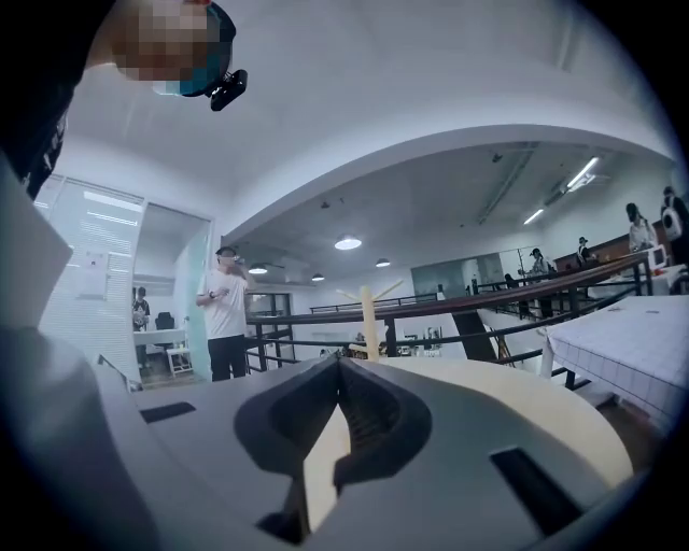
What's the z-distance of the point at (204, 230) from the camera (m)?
1.74

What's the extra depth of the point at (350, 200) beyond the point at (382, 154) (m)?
2.27

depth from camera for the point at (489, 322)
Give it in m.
3.80

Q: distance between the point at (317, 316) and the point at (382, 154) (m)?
1.37

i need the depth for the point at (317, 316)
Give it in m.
1.22

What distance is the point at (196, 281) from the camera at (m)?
1.68

